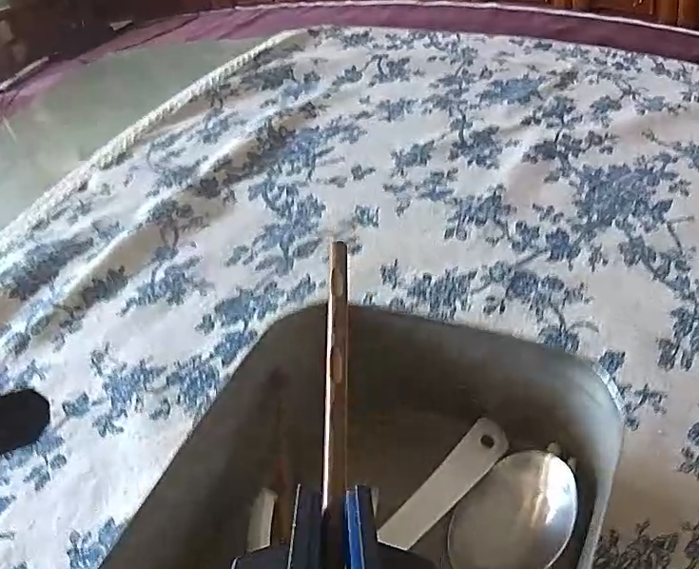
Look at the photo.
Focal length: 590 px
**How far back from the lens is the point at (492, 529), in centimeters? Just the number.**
16.8

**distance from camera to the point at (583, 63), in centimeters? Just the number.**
49.9

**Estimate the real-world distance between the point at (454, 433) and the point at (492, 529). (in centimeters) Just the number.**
4.9

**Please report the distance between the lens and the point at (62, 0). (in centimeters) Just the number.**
147.8

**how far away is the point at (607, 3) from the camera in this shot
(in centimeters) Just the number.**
101.1

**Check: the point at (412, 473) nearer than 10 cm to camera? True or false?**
False

